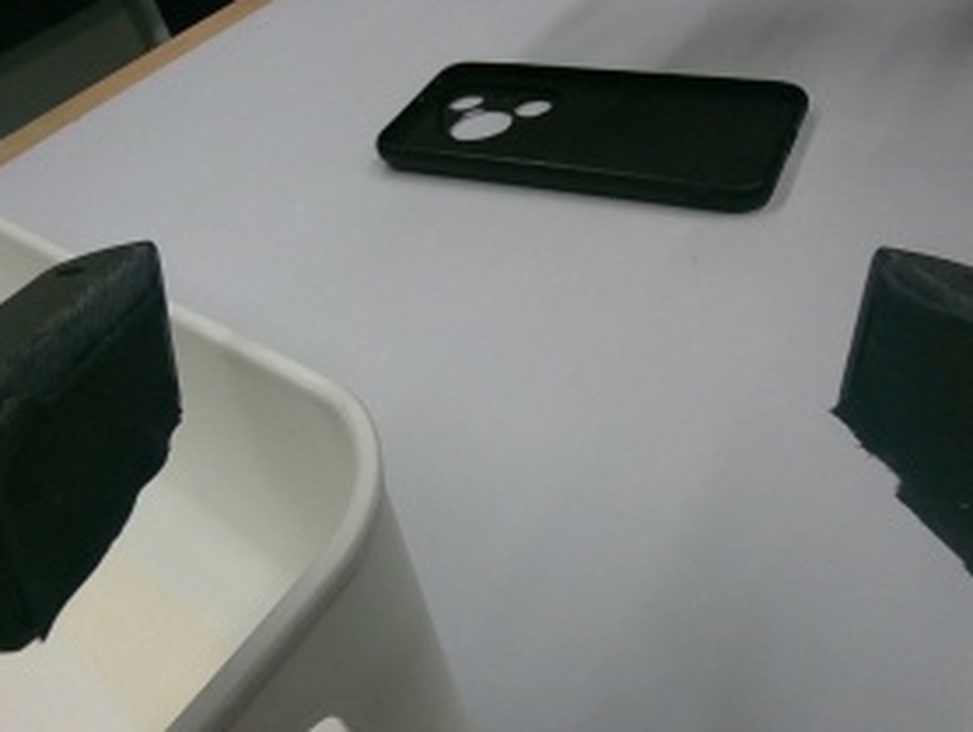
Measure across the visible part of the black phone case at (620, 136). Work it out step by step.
Real size ≈ 17.3 cm
Edges: (392, 119), (793, 150)
Size in pixels = √((793 − 392)² + (150 − 119)²) = 402 px
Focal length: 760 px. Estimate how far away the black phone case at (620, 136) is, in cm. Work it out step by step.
Distance from the camera = focal length × real size ÷ size in pixels = 760 × 17.3 ÷ 402 = 32.7 cm
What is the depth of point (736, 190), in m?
0.264
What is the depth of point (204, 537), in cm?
20.8
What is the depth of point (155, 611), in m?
0.196
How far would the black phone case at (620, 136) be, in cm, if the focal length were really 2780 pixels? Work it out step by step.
Distance from the camera = focal length × real size ÷ size in pixels = 2780 × 17.3 ÷ 402 = 119.6 cm
